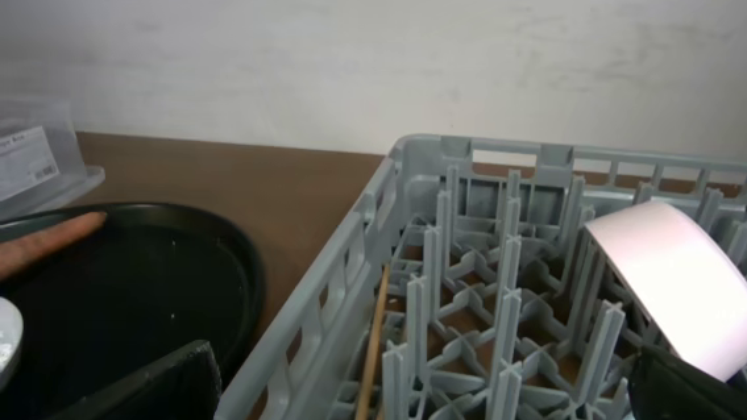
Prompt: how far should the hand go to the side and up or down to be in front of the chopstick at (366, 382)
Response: 33 mm to the left and 142 mm down.

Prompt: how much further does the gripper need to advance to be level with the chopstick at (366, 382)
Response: 128 mm.

